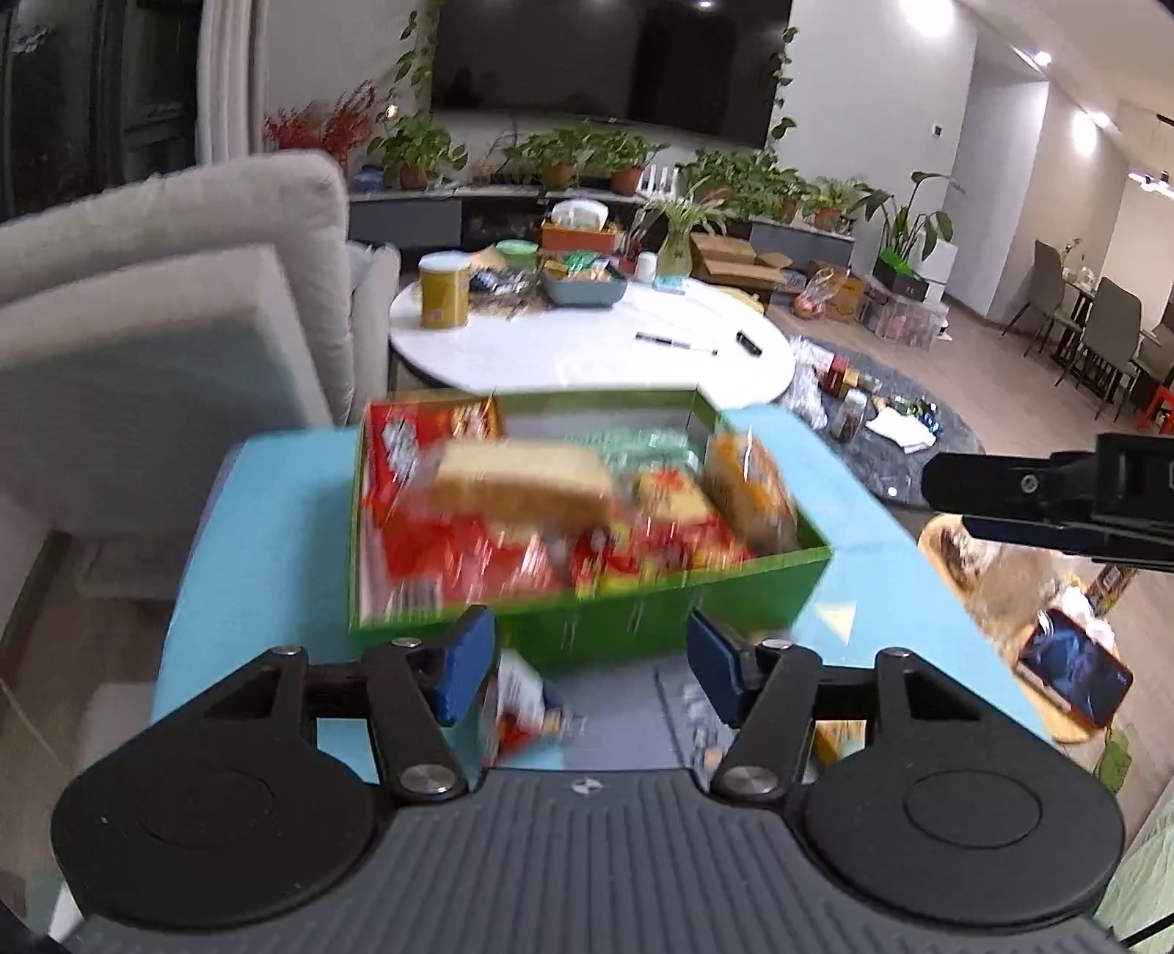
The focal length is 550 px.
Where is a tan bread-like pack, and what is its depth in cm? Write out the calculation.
Location: (522, 485)
Opposite edges: (419, 467), (631, 500)
Size in the image = sqrt((631 - 419)^2 + (500 - 467)^2) = 215 px
Actual size: about 12.3 cm
Distance from the camera = focal length * actual size / size in the image = 550 * 12.3 / 215 = 31.5 cm
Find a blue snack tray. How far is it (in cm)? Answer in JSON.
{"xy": [582, 289], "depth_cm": 98.6}
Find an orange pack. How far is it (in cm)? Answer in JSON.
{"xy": [749, 492], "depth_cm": 33.7}
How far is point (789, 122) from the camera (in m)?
2.124
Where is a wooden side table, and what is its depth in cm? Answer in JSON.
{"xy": [1021, 624], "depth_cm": 43.3}
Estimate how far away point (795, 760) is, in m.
0.063
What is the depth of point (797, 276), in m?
2.421
